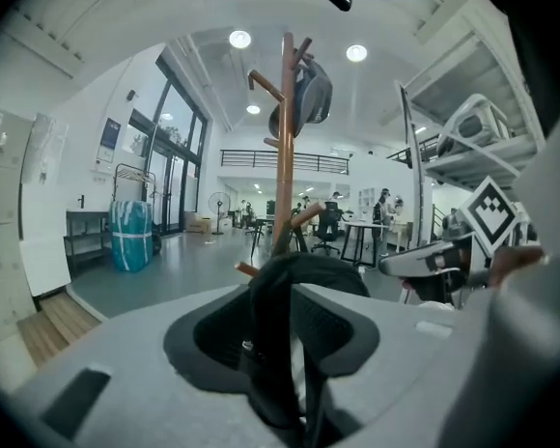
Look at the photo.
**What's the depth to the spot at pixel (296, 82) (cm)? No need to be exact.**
27 cm

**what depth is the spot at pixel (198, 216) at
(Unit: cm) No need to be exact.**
425 cm

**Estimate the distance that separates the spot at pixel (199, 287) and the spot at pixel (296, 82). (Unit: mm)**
1860 mm

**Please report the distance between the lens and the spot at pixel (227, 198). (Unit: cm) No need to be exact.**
509 cm

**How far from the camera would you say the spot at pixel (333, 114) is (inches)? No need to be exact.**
188 in

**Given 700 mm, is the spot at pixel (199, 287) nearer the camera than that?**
No

